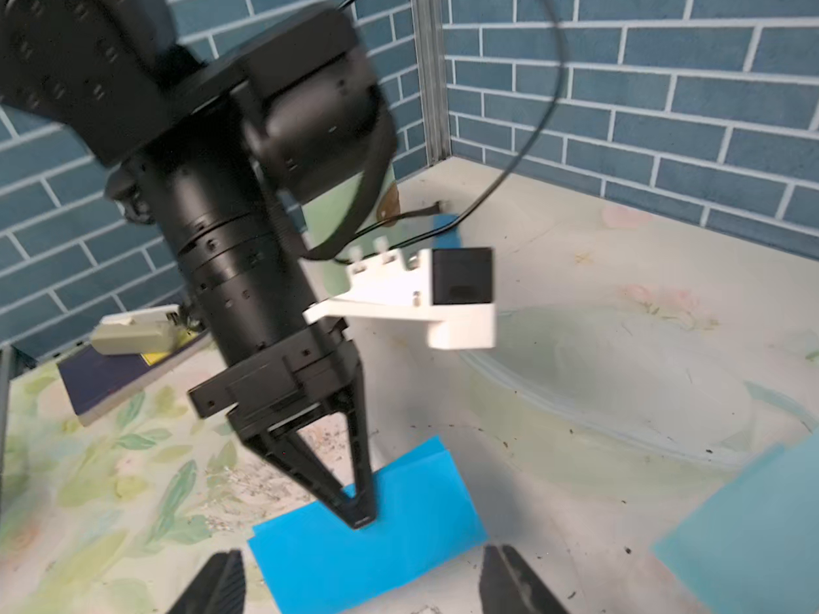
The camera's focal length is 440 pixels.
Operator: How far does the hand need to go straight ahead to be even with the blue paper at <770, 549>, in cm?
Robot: 10.7 centimetres
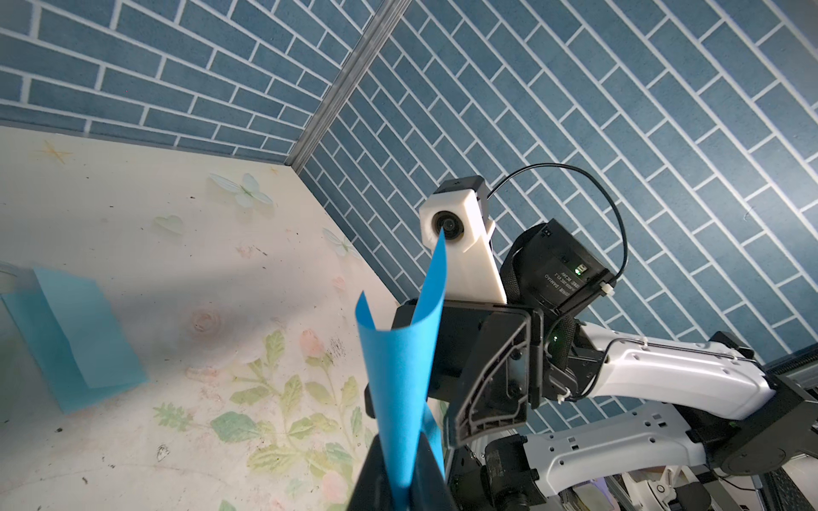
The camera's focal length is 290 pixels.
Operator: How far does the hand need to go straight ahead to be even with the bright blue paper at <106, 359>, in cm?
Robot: 14.7 centimetres
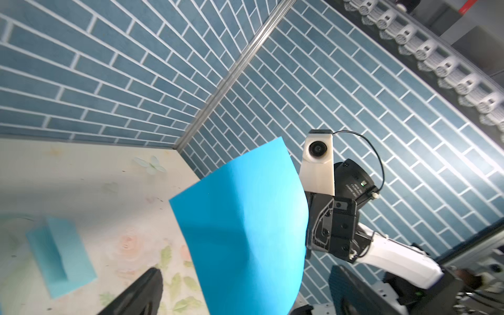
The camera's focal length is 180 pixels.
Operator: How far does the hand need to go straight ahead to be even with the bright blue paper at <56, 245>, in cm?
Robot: 15.6 centimetres
